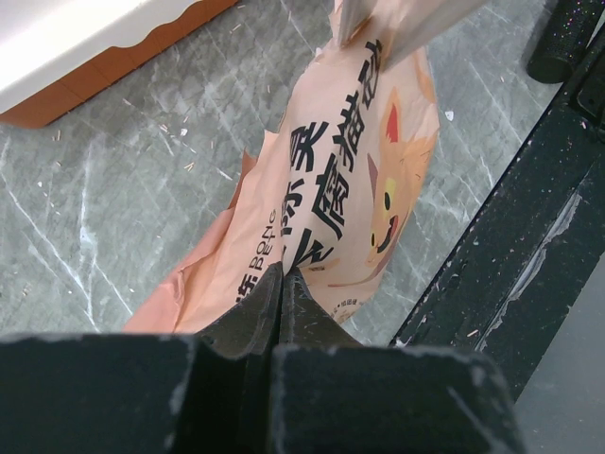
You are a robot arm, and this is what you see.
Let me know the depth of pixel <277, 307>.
around 10.0cm
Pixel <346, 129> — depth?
around 15.6cm
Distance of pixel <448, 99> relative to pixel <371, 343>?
around 23.6cm
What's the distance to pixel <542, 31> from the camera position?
around 36.1cm
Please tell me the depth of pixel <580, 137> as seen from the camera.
around 35.1cm
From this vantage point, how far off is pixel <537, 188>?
around 34.3cm
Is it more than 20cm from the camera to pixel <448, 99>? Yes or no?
yes
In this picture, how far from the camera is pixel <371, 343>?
around 31.9cm
